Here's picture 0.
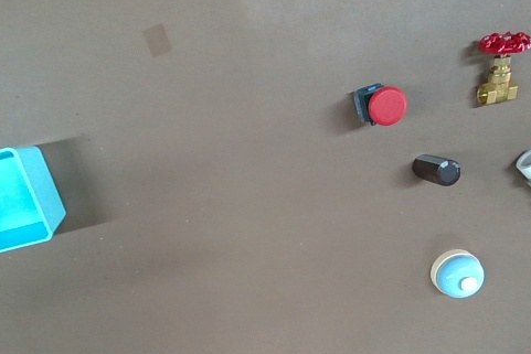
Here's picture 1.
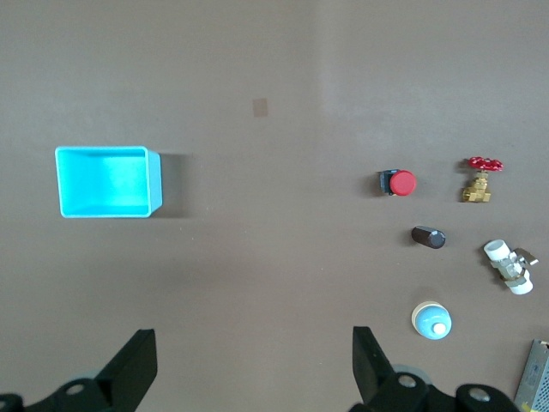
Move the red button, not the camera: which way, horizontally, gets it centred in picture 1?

Left.

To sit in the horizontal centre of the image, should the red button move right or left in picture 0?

Left.

